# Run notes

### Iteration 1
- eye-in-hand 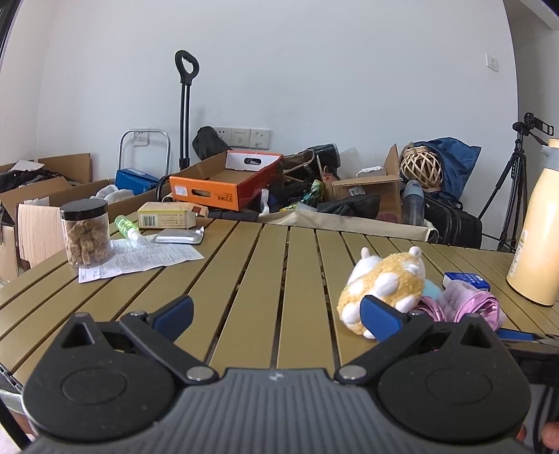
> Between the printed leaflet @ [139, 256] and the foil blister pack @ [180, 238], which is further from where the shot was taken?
foil blister pack
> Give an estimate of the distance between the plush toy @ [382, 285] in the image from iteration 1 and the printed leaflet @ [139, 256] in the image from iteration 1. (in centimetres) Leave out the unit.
36.4
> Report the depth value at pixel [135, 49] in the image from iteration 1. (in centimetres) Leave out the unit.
95.8

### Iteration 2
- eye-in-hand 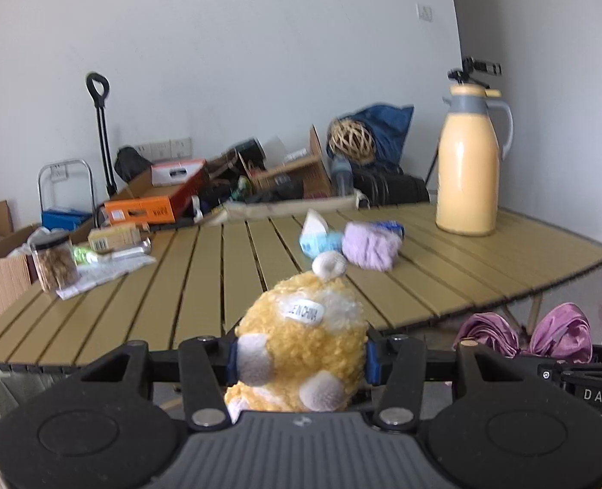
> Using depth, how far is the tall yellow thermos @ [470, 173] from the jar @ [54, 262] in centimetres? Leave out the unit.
81.5
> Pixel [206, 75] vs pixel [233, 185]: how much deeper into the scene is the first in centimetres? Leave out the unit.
22.3
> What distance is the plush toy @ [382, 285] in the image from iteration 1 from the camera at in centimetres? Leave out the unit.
21.7
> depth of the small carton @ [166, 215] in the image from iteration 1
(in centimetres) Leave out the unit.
51.0
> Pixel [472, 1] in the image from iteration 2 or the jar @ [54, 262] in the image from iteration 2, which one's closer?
jar @ [54, 262] in the image from iteration 2
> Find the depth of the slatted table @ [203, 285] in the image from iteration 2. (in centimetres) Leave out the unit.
46.7
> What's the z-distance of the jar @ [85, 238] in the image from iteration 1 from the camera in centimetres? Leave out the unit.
32.5
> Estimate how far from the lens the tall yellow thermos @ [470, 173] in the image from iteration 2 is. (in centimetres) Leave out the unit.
57.8
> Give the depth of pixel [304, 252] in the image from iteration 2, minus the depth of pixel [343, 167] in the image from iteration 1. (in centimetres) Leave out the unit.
-43.9
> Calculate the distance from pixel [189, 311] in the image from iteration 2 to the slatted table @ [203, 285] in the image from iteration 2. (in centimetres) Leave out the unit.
7.9
